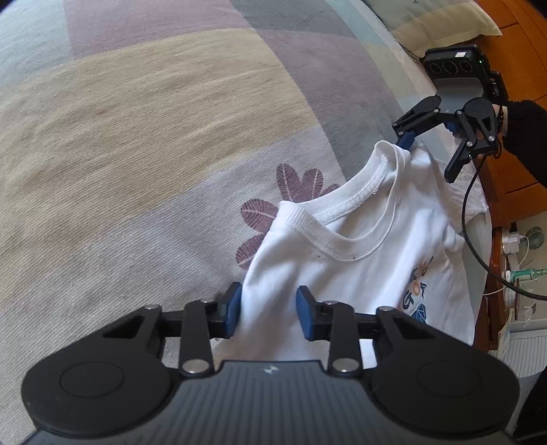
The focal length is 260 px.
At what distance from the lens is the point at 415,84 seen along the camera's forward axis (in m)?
0.443

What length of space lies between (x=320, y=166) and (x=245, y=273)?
103 mm

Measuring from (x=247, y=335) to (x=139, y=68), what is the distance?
176 mm

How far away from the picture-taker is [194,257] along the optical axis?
0.129m

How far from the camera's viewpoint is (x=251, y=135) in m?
0.161

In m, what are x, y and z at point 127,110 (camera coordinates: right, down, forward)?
(-0.081, -0.068, 0.115)

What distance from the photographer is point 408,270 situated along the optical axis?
0.723 feet

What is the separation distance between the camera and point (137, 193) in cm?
11.6

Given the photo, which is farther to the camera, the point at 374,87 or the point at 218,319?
the point at 374,87

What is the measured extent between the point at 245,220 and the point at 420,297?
0.229 meters

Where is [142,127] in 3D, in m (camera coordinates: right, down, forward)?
(-0.071, -0.057, 0.120)

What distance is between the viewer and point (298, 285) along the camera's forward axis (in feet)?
0.525

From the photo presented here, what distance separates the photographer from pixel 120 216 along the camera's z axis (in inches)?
4.30

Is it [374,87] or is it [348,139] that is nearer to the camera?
[348,139]

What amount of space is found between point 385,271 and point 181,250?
17.7cm

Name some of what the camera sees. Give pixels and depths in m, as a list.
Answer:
- bed [144,144]: 0.120 m
- white T-shirt [342,274]: 0.185 m

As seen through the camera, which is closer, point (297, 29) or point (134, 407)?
point (134, 407)

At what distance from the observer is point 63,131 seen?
92 mm
